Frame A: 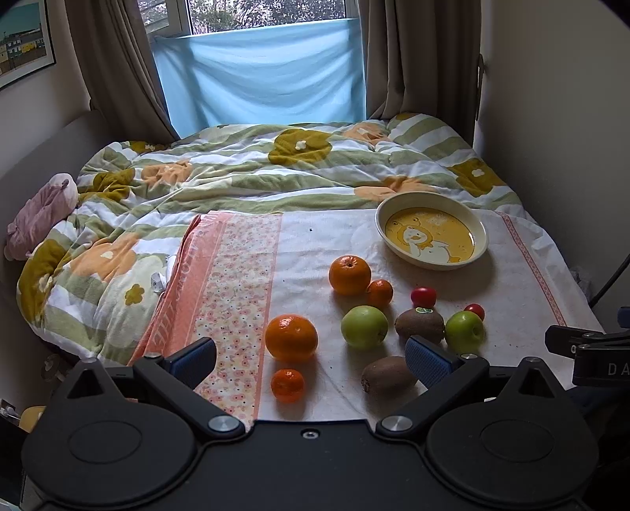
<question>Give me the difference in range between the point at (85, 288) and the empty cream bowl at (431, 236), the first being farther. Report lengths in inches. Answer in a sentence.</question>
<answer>The point at (85, 288) is more remote from the camera than the empty cream bowl at (431, 236) by 7.9 inches.</answer>
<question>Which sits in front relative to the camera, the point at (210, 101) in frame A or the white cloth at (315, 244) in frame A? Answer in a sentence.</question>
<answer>Of the point at (210, 101) in frame A and the white cloth at (315, 244) in frame A, the lower depth value goes to the white cloth at (315, 244) in frame A.</answer>
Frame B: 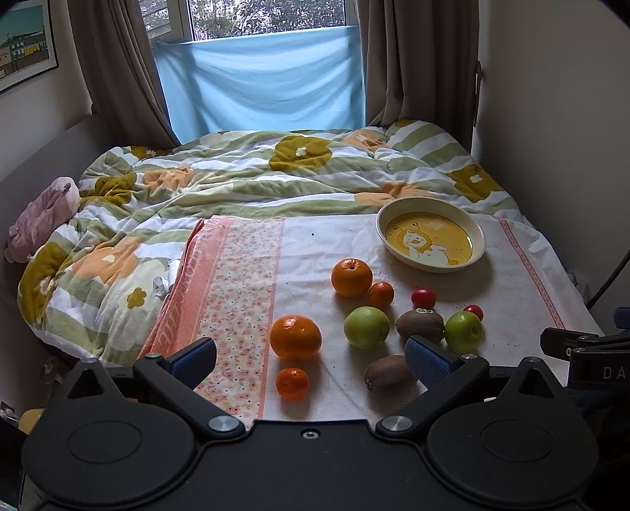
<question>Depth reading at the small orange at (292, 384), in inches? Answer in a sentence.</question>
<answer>The estimated depth of the small orange at (292, 384) from the camera is 12.1 inches.</answer>
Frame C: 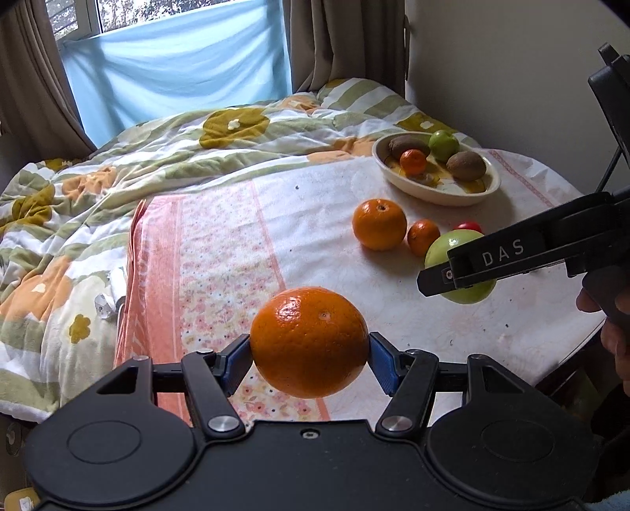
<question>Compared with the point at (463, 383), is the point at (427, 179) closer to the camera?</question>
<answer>Nope.</answer>
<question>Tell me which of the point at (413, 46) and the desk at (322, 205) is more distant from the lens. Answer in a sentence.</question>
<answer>Of the point at (413, 46) and the desk at (322, 205), the more distant from the viewpoint is the point at (413, 46).</answer>
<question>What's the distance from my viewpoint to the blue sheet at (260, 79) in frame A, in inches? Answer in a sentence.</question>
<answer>The camera sees the blue sheet at (260, 79) in frame A at a depth of 53.6 inches.</answer>
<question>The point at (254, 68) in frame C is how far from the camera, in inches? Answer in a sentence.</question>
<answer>The distance between the lens and the point at (254, 68) in frame C is 49.2 inches.</answer>
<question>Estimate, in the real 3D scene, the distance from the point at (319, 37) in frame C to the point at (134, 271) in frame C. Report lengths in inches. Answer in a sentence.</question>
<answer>The point at (319, 37) in frame C and the point at (134, 271) in frame C are 49.8 inches apart.</answer>
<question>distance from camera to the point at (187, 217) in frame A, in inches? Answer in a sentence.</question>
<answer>The distance between the lens and the point at (187, 217) in frame A is 36.7 inches.</answer>
